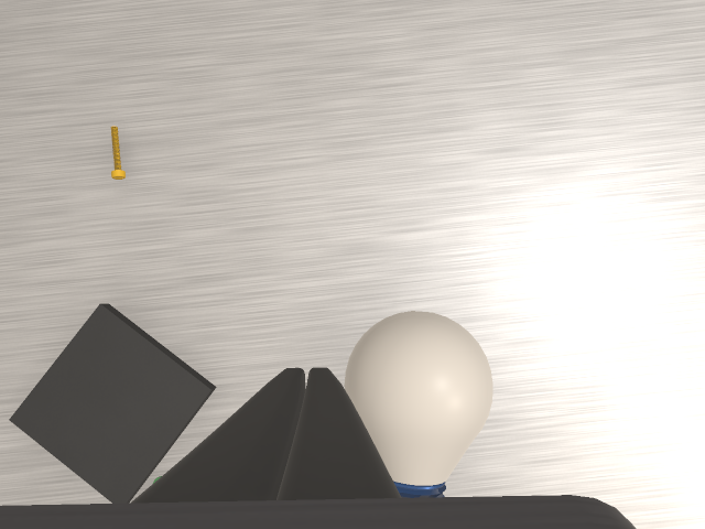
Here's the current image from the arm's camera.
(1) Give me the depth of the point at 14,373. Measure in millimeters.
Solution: about 217 mm
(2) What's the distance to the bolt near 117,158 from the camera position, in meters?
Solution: about 0.221 m
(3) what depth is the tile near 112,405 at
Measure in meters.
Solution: about 0.208 m
